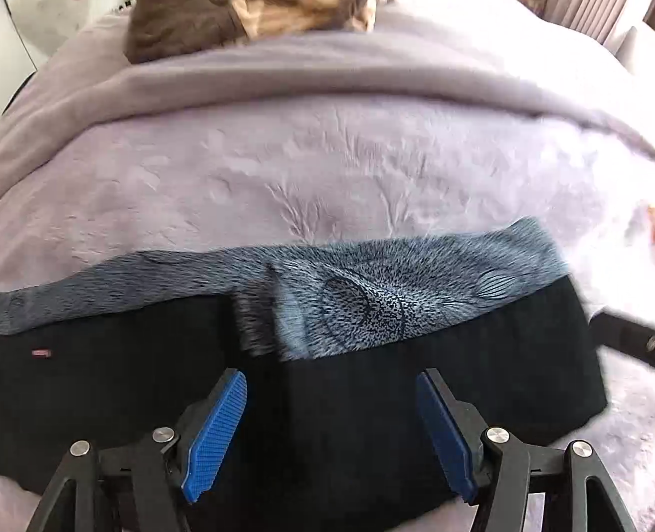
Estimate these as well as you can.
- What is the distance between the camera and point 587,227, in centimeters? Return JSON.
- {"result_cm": 23.9}
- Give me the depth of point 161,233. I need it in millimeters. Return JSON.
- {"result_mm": 217}
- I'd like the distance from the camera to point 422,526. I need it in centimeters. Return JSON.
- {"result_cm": 13.4}
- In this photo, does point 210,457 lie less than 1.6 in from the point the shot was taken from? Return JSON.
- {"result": false}
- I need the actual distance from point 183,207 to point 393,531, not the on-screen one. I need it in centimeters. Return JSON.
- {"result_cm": 28.1}
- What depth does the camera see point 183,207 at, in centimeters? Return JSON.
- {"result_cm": 22.9}
